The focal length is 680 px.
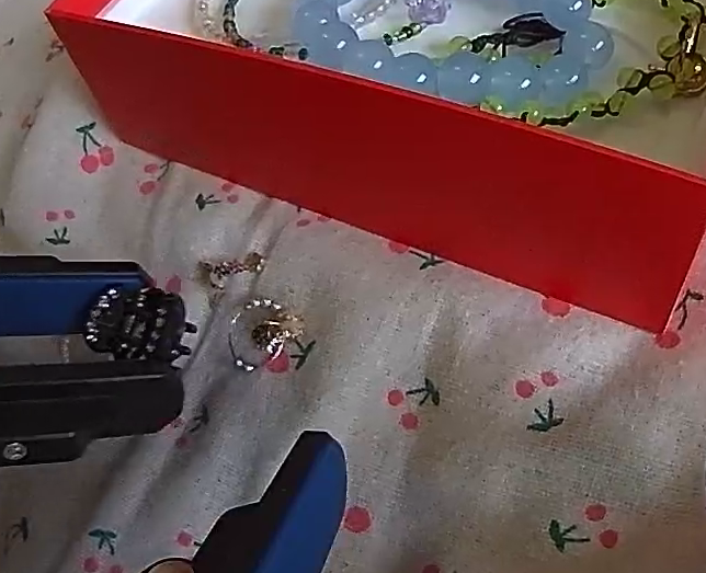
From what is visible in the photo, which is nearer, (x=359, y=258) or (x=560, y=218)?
(x=560, y=218)

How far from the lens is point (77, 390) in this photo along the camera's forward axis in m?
0.124

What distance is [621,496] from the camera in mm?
124

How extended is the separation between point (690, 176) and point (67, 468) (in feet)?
0.529

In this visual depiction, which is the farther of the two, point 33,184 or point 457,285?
point 33,184

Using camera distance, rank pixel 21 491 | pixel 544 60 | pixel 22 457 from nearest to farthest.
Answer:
pixel 22 457 → pixel 544 60 → pixel 21 491

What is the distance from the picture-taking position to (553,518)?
0.417 ft

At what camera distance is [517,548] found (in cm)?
12.7

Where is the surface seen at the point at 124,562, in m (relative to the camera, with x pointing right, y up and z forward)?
(-0.059, -0.065, 0.149)

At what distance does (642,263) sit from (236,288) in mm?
102

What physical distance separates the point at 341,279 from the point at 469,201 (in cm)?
4.3

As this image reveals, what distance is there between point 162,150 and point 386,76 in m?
0.091

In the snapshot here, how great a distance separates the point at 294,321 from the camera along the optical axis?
0.167 metres

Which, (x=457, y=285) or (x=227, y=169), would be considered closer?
(x=457, y=285)

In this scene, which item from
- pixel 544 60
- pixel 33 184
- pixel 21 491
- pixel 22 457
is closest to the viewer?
pixel 22 457

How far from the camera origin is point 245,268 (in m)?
0.177

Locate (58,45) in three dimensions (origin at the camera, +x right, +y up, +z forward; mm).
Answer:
(-123, 92, 241)

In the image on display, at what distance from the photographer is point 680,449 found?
0.405 ft

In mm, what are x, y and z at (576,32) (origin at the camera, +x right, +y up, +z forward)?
(48, 58, 139)

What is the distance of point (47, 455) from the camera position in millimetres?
120

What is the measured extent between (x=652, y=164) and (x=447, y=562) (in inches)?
3.51

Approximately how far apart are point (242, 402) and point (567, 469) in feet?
0.256

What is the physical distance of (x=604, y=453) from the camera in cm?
12.9
